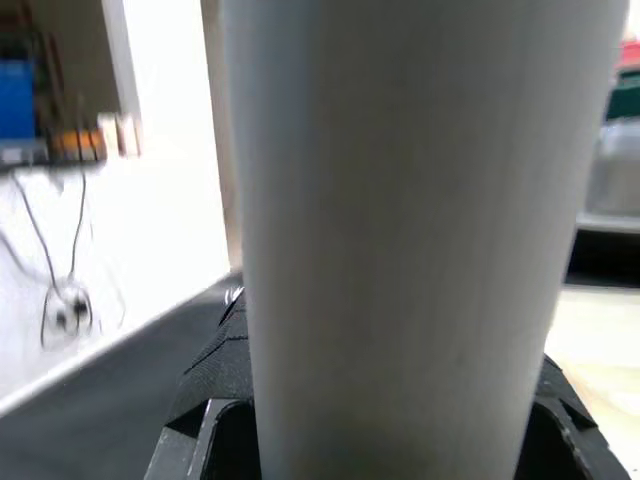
> depth check: the spot at (247, 375) vs the spot at (456, 221), which is farther
spot at (247, 375)
> From the camera, how far is the spot at (259, 160)? (in millimeters) Just the number.
49
> What's the range from the camera to the spot at (582, 82)? (in millimeters) Just the number.
43
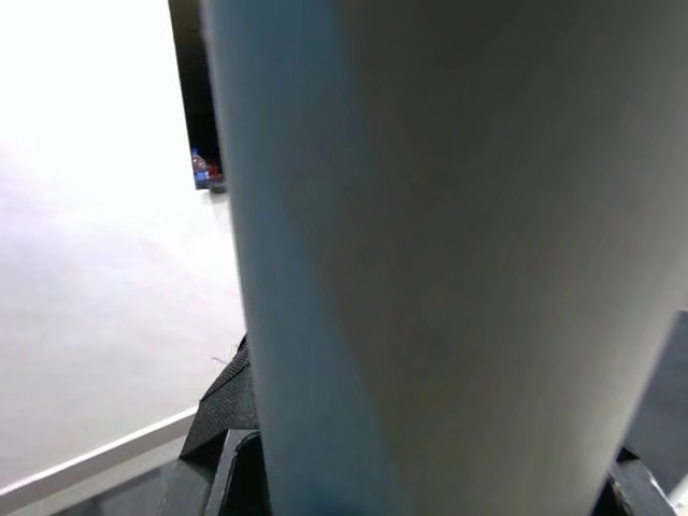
> depth check: the spot at (636, 477) vs the spot at (388, 132), which is farther
spot at (636, 477)
> From the camera, how far is the spot at (373, 108)? (in millimeters) Just the number.
39
> What's the range from the camera to the spot at (532, 435)? (in millimeters) Just the number.
55
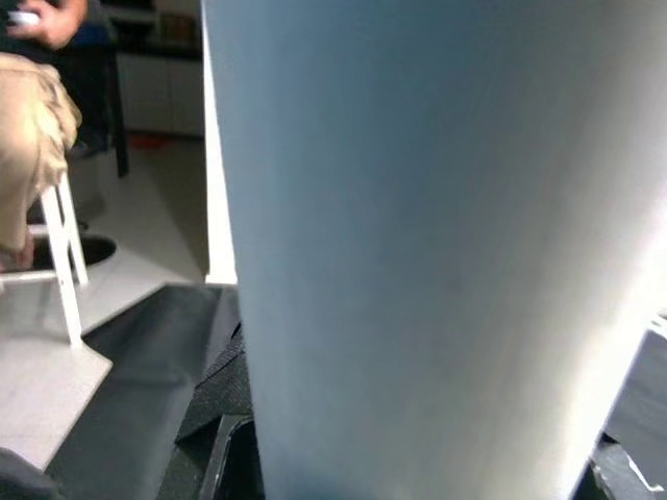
> depth check: the spot at (21, 97) vs the spot at (472, 414), which is farther
spot at (21, 97)
> From the camera, how far is the spot at (434, 156)? (in millimeters) Just the number.
38
> What's the range from the camera to the spot at (123, 442)? (in millimeters) Just the number.
293
